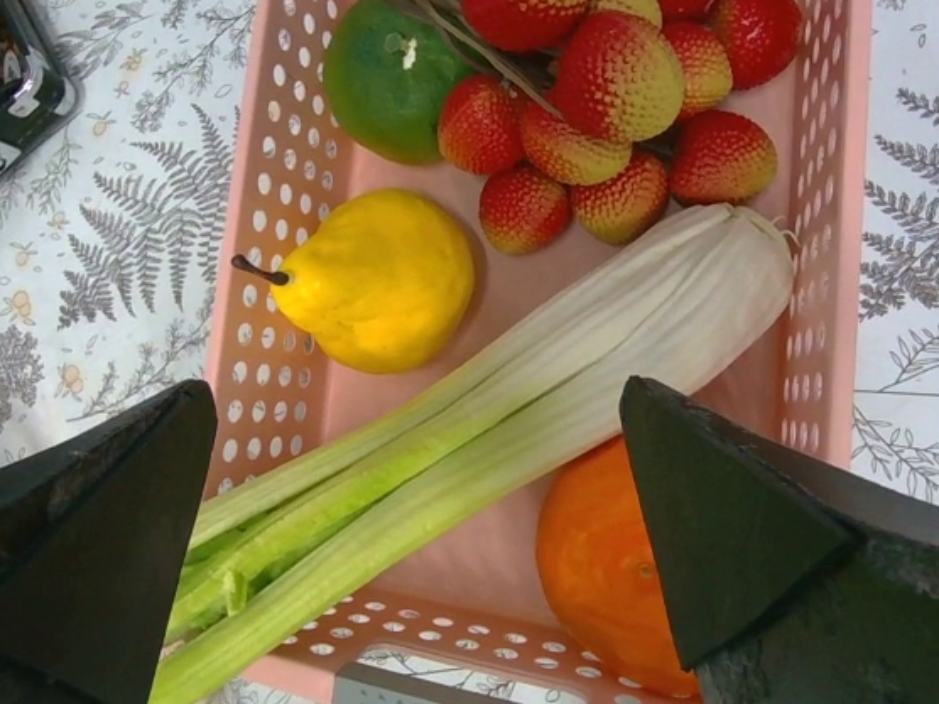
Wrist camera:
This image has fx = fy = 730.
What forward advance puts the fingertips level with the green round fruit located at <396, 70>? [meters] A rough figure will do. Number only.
0.17

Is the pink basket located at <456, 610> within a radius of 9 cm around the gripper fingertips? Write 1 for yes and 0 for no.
0

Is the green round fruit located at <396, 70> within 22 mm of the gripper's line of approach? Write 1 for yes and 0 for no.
0

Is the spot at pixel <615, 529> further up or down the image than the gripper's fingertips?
down

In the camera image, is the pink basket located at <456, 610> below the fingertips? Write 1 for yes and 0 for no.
1

